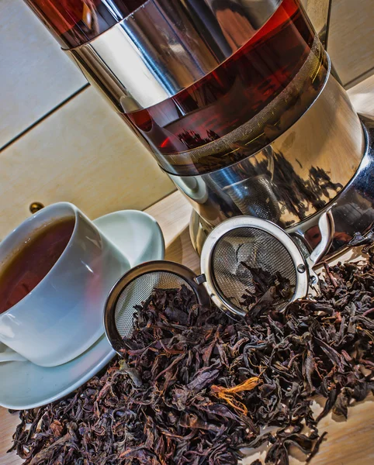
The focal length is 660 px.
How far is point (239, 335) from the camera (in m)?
0.281
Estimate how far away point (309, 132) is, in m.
0.288
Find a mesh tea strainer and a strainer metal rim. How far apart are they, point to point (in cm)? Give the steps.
Mesh tea strainer: pixel (223, 272), depth ≈ 31.0 cm
Strainer metal rim: pixel (260, 226), depth ≈ 29.1 cm
Offset in the image plane ≈ 2.6 cm
Depth offset = 31.0 - 29.1 = 1.9 cm
Straight-line distance = √(offset in the image plane² + depth offset²) = √(2.6² + 1.9²) = 3.2 cm
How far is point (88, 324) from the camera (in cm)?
33.2
